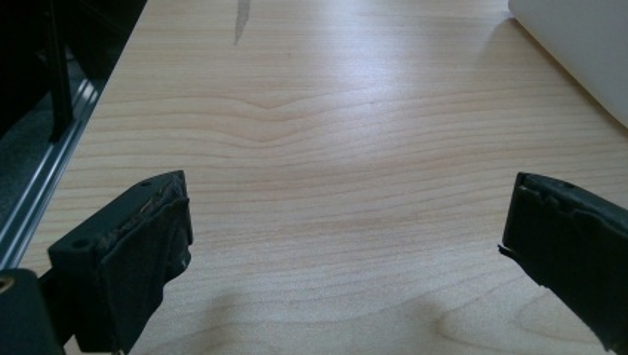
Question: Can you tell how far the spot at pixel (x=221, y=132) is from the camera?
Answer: 16.0 centimetres

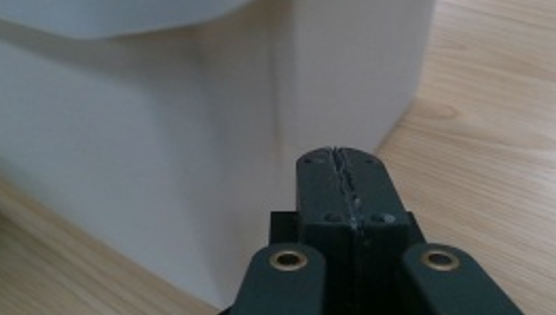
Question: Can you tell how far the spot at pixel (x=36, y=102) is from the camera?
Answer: 13.3 centimetres

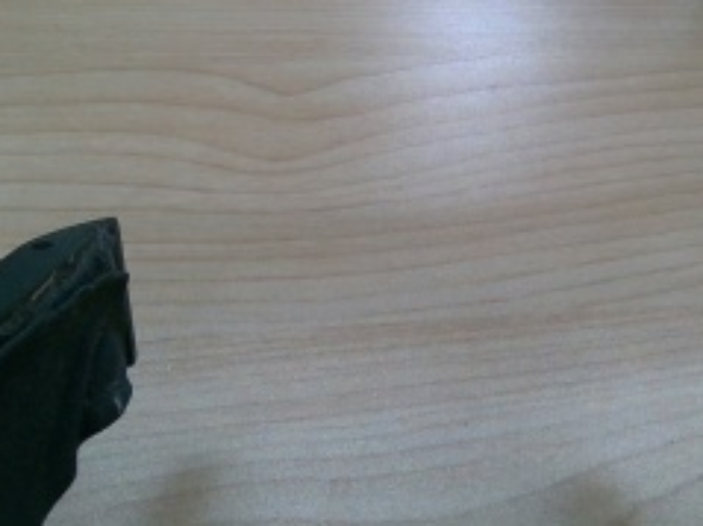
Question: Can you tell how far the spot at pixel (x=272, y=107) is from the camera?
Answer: 16.8 centimetres

